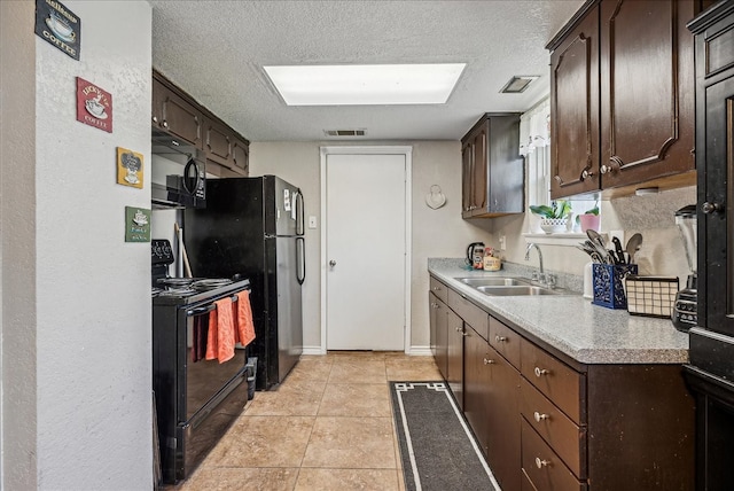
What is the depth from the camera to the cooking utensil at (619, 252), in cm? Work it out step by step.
Edges: (616, 236), (620, 264)
True span parallel to the image plane ≈ 12.5 cm
Span in the image = sqrt((620 - 616)^2 + (264 - 236)^2) = 28 px
Focal length ≈ 380 px
Depth = focal length * true span / span in the image = 380 * 12.5 / 28 = 169.6 cm
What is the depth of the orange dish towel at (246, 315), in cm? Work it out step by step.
Edges: (240, 291), (247, 345)
True span parallel to the image plane ≈ 35.2 cm
Span in the image = sqrt((247 - 240)^2 + (345 - 291)^2) = 54 px
Depth = focal length * true span / span in the image = 380 * 35.2 / 54 = 247.7 cm
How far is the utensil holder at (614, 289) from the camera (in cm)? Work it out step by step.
Edges: (614, 264), (614, 309)
True span parallel to the image plane ≈ 19.5 cm
Span in the image = 309 - 264 = 45 px
Depth = focal length * true span / span in the image = 380 * 19.5 / 45 = 164.7 cm
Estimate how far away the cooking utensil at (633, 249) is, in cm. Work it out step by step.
Edges: (641, 233), (627, 263)
True span parallel to the image plane ≈ 15.1 cm
Span in the image = sqrt((641 - 627)^2 + (263 - 233)^2) = 33 px
Depth = focal length * true span / span in the image = 380 * 15.1 / 33 = 173.9 cm
